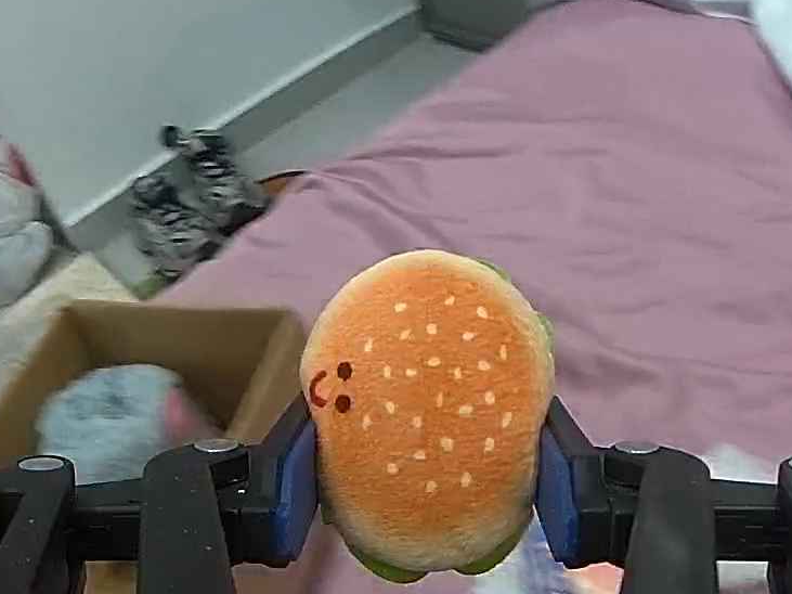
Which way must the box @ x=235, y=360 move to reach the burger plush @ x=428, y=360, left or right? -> Right.
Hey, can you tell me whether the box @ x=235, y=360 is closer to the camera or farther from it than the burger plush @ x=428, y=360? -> Farther.
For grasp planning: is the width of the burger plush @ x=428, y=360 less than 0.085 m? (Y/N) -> Y.
